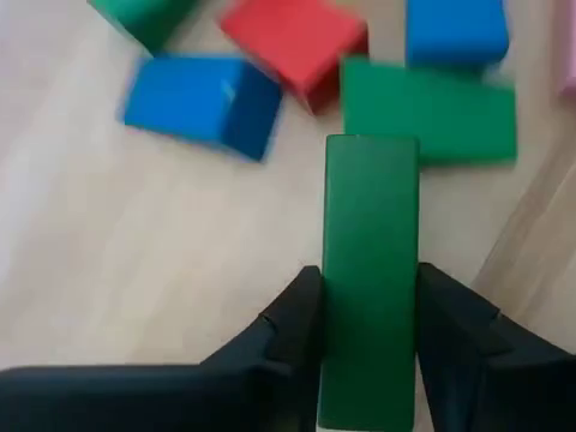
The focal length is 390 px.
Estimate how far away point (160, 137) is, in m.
0.147
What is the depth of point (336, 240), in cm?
9.1
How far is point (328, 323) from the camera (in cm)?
8.9
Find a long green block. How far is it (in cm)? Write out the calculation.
Location: (371, 169)
Opposite edges: (325, 282), (414, 284)
Span in pixels = √((414 − 325)² + (284 − 282)²) = 89 px
Physical span ≈ 2.1 cm
Distance = focal length × physical span ÷ span in pixels = 390 × 2.1 ÷ 89 = 9.2 cm
